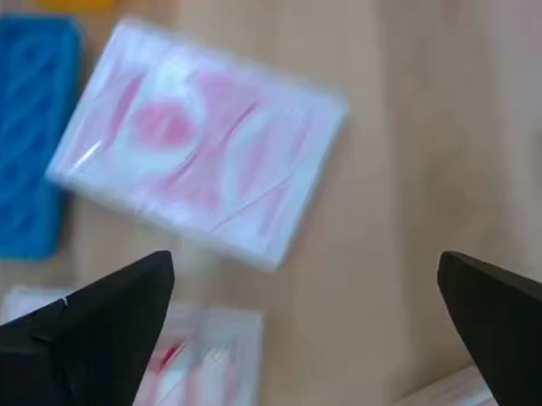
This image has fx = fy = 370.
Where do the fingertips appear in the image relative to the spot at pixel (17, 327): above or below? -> above
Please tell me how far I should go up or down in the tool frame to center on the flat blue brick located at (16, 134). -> 1.3 inches up
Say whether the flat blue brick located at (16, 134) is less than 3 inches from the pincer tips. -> no
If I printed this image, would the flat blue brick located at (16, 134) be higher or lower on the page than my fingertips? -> higher
